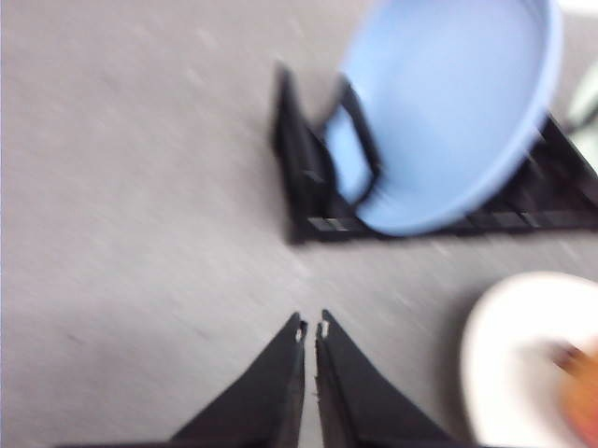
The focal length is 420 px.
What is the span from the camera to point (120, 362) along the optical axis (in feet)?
0.83

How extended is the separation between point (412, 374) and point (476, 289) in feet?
0.32

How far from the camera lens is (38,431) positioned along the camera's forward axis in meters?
0.22

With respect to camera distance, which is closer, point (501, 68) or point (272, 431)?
point (272, 431)

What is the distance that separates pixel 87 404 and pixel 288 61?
1.290ft

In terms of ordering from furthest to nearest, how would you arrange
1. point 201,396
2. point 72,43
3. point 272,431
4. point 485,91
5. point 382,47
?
point 72,43 > point 382,47 > point 485,91 > point 201,396 > point 272,431

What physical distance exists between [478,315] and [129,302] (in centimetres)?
23.6

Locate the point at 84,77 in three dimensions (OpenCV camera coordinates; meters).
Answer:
(-0.212, -0.137, 0.400)

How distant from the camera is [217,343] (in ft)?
0.89

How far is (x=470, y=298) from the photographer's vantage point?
33.5cm

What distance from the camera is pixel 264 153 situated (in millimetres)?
387

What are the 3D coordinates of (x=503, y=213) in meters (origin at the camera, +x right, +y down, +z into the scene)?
(0.162, -0.009, 0.360)

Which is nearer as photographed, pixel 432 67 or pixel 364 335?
pixel 364 335

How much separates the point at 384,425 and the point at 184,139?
0.35 metres

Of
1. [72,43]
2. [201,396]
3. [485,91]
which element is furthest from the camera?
[72,43]

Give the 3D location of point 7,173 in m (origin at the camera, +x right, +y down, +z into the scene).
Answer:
(-0.228, -0.038, 0.319)

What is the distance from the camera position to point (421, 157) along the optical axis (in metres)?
0.32

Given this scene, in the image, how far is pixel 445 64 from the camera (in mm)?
316

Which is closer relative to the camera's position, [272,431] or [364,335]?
[272,431]

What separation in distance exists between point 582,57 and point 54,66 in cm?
69.6

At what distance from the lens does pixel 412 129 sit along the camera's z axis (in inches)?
13.16

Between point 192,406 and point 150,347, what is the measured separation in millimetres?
45

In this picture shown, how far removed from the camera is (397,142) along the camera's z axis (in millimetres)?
345
